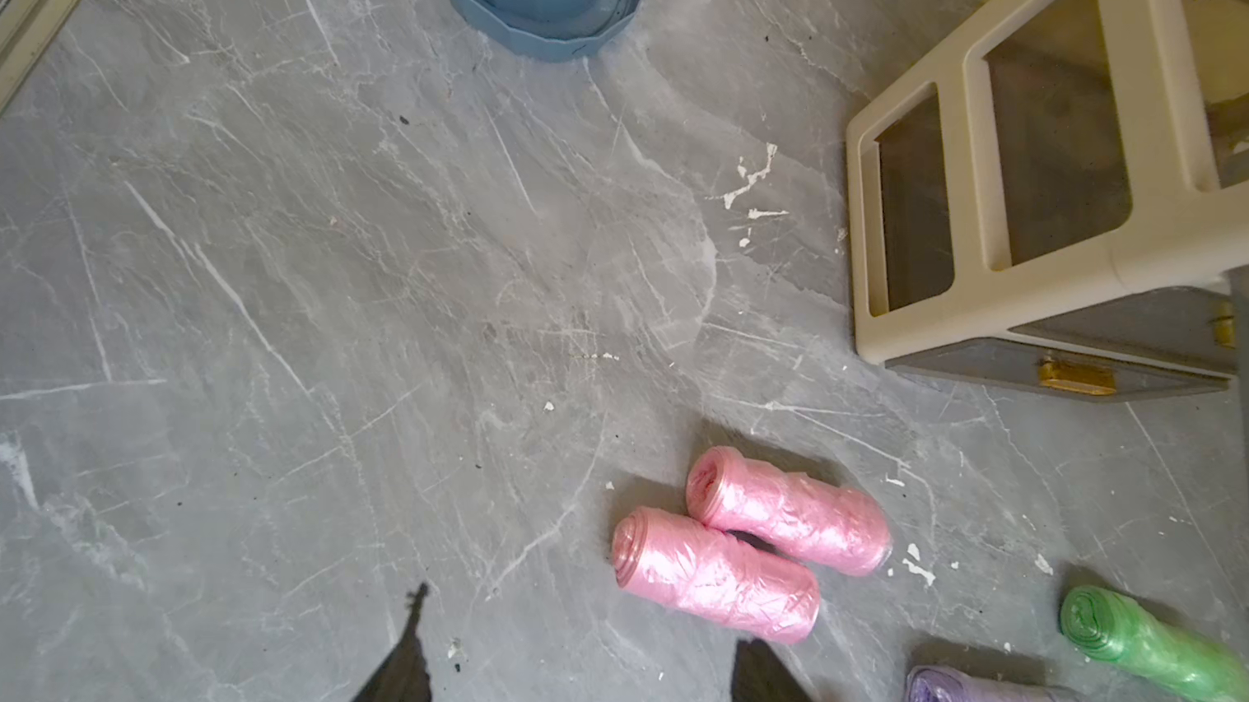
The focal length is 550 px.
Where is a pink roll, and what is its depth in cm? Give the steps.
Location: (687, 566)
Edge pixels: (612, 540), (818, 610)
Size in pixels = √((818 - 612)² + (610 - 540)²) = 218 px
True size ≈ 10.3 cm
Depth = focal length × true size / size in pixels = 550 × 10.3 / 218 = 26.0 cm
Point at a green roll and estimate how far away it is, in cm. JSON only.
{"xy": [1109, 625], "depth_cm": 31.9}
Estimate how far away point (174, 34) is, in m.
0.274
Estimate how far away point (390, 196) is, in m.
0.286
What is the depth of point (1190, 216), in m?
0.187
